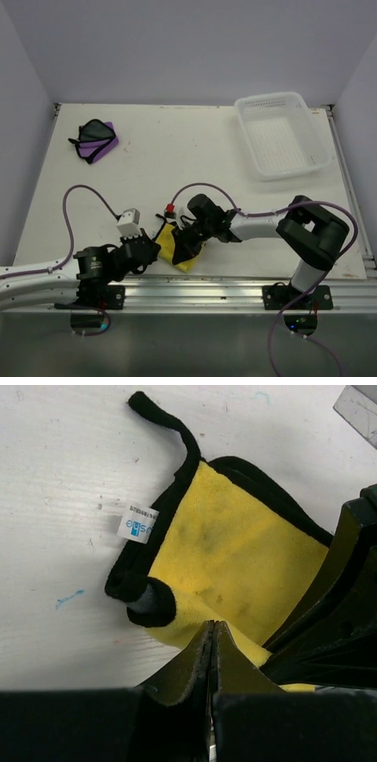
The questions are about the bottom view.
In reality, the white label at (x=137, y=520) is 2 centimetres wide.
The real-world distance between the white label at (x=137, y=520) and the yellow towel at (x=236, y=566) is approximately 7 centimetres.
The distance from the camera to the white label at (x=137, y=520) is 18 centimetres.
